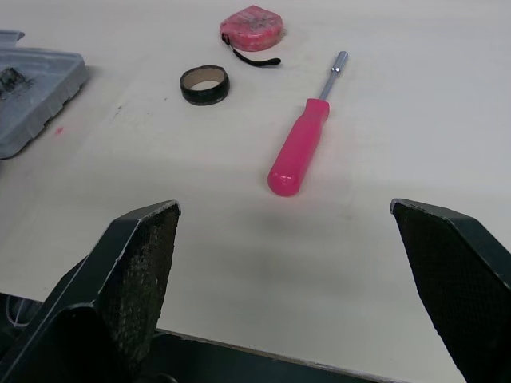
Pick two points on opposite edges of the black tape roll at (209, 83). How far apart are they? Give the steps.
Actual span ≈ 4.2 cm
Opposite edges: (181, 91), (228, 79)
Span in pixels = √((228 - 181)² + (91 - 79)²) = 49 px
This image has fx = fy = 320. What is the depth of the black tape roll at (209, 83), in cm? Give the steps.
Depth = focal length × actual span / span in pixels = 320 × 4.2 / 49 = 27.4 cm
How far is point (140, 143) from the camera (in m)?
0.245
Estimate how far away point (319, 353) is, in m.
0.144
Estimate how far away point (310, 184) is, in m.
0.211
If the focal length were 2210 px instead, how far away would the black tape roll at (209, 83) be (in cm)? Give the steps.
Depth = focal length × actual span / span in pixels = 2210 × 4.2 / 49 = 189.4 cm
